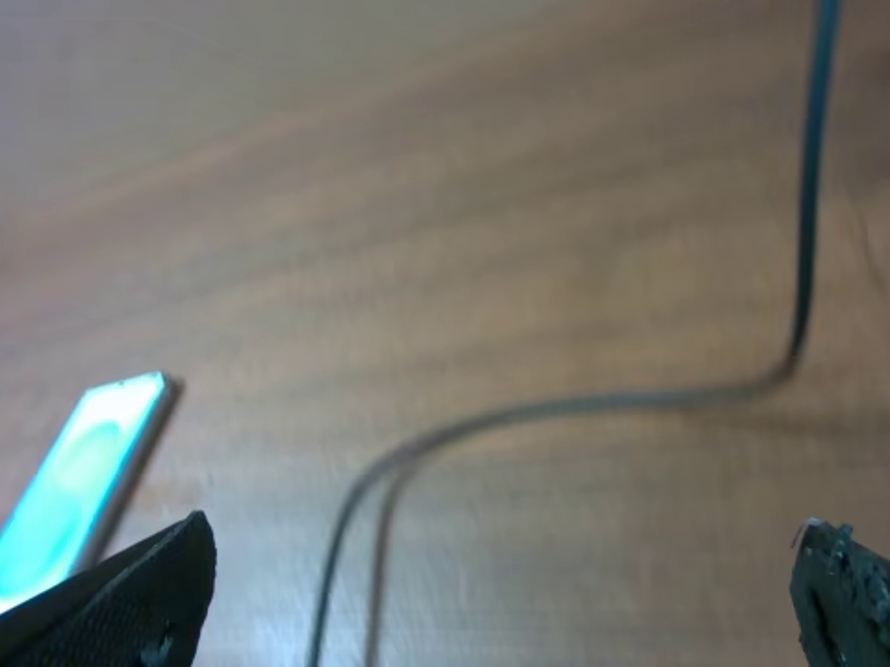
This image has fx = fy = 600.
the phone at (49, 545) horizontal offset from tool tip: Left 213 millimetres
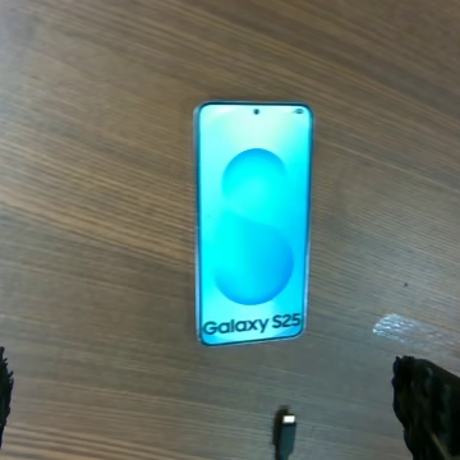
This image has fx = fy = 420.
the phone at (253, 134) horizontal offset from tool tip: Right 25 millimetres
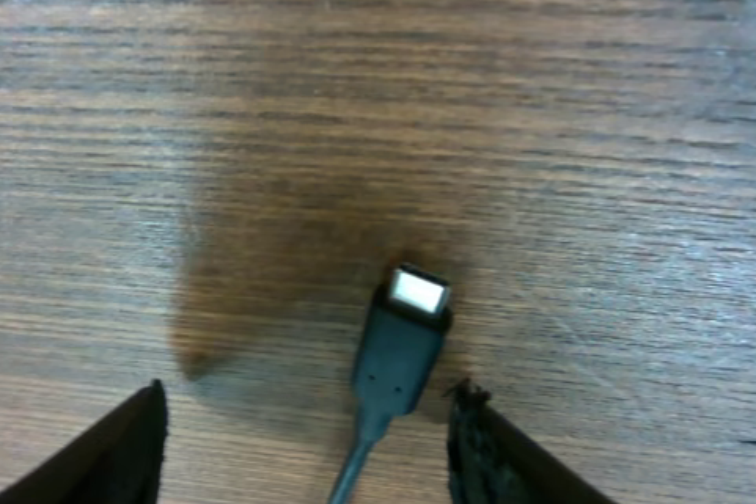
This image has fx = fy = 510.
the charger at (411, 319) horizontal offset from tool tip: Right 16 millimetres
